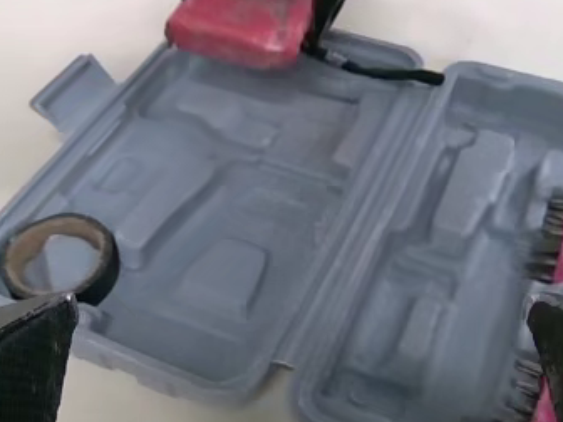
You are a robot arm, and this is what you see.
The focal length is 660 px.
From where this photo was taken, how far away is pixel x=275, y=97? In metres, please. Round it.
In camera coordinates, pixel x=275, y=97 has a depth of 0.31 metres.

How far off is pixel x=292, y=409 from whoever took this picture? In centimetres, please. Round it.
Relative to the camera, pixel x=292, y=409 sits at a depth of 19 centimetres.

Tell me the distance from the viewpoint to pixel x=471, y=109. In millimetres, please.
The depth of pixel x=471, y=109 is 302 millimetres.

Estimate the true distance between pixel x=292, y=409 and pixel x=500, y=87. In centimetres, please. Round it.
From pixel x=292, y=409 to pixel x=500, y=87 it is 18 centimetres.

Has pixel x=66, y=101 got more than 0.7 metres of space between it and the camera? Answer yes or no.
no

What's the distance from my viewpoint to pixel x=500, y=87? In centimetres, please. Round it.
From the lens, pixel x=500, y=87 is about 30 centimetres away.

